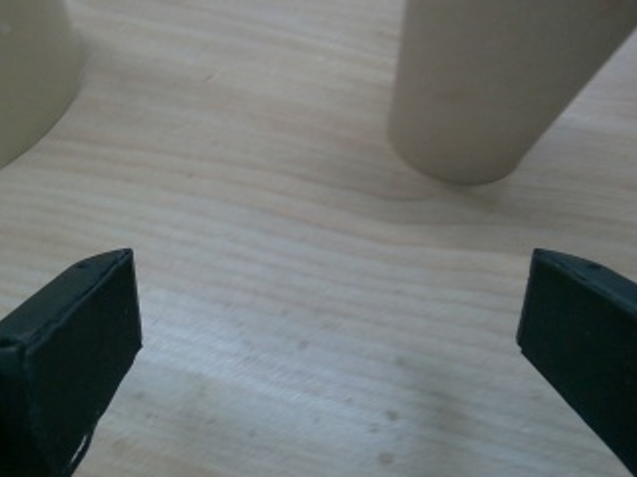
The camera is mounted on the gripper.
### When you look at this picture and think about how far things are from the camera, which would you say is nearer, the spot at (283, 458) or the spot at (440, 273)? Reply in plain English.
For the spot at (283, 458) versus the spot at (440, 273), closer to the camera is the spot at (283, 458).

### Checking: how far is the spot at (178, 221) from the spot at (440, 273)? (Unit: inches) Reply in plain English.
The spot at (178, 221) and the spot at (440, 273) are 3.6 inches apart.

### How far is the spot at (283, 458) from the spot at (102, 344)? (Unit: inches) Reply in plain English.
The Euclidean distance from the spot at (283, 458) to the spot at (102, 344) measures 2.5 inches.

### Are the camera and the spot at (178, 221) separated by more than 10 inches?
No.

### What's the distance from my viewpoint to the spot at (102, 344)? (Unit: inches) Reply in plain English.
The z-distance from the camera to the spot at (102, 344) is 2.8 inches.

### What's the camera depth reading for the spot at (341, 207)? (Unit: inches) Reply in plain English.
The spot at (341, 207) has a depth from the camera of 6.1 inches.

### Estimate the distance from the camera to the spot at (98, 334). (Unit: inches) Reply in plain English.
The spot at (98, 334) sits 2.8 inches from the camera.

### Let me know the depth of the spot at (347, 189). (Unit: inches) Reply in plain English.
Relative to the camera, the spot at (347, 189) sits at a depth of 6.3 inches.

